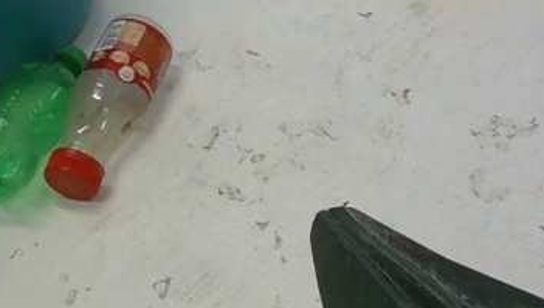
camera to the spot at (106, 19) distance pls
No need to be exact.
61 cm
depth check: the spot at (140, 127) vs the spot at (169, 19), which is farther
the spot at (169, 19)
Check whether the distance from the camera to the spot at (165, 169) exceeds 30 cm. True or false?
true
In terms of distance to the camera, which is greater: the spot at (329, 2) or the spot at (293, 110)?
the spot at (329, 2)
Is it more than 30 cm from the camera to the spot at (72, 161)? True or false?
true
